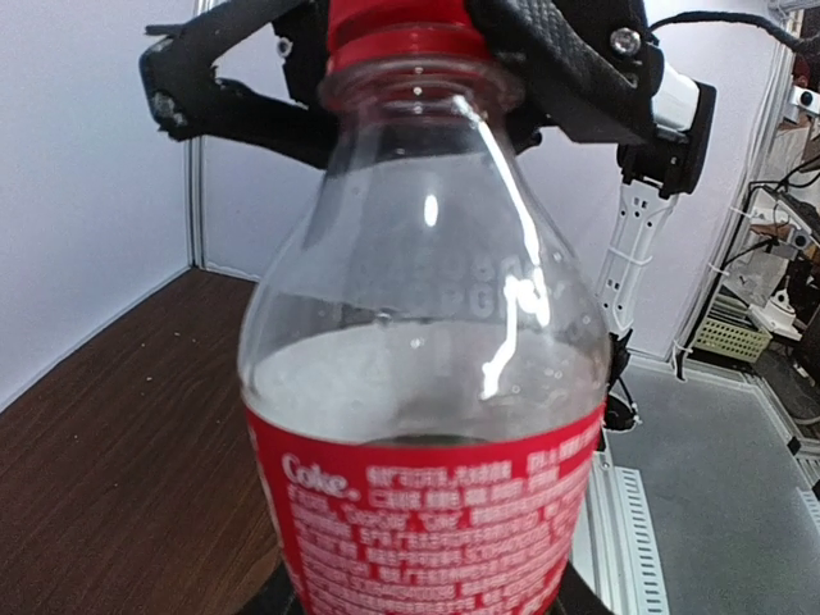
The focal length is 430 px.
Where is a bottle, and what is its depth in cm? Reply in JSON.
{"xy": [426, 349], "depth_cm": 5.2}
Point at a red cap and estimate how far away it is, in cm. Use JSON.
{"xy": [365, 28], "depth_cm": 6.0}
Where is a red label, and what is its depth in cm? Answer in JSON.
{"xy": [454, 531], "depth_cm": 4.9}
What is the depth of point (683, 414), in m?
0.63
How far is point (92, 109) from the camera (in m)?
0.46
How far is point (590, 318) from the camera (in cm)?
6.2
